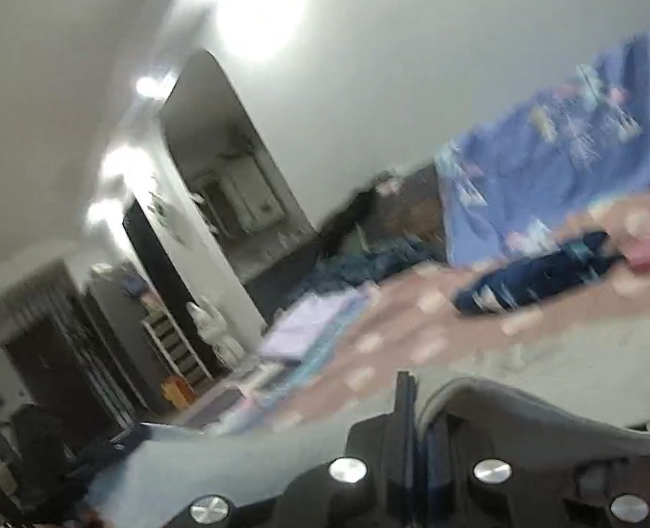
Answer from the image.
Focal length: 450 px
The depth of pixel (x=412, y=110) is 177.6 cm.
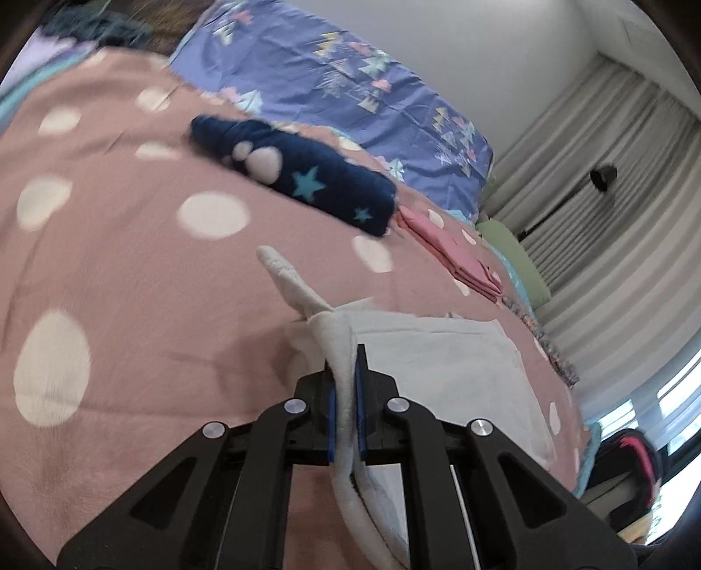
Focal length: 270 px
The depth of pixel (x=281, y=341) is 18.7 cm.
